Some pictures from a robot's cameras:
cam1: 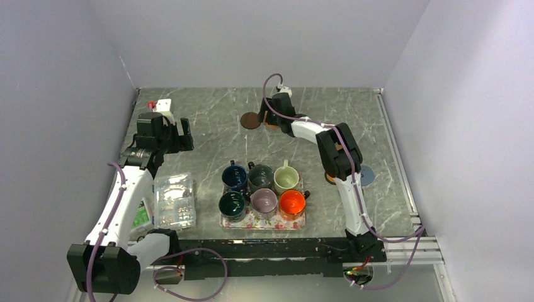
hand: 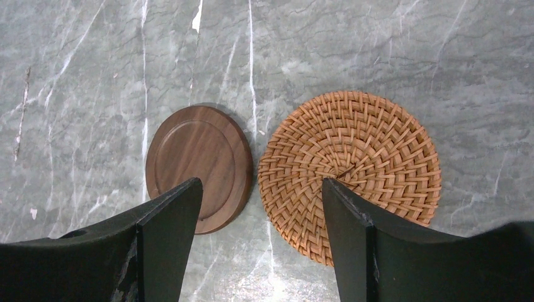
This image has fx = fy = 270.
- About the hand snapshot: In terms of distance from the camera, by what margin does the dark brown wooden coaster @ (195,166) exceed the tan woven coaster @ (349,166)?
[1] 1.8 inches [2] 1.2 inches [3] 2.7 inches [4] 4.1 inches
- 1
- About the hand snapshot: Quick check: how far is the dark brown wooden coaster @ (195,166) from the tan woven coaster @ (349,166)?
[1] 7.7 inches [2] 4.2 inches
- 2
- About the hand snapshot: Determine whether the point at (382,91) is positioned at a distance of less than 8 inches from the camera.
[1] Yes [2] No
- 1
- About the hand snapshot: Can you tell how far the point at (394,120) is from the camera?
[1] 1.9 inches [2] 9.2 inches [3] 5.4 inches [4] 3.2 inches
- 3
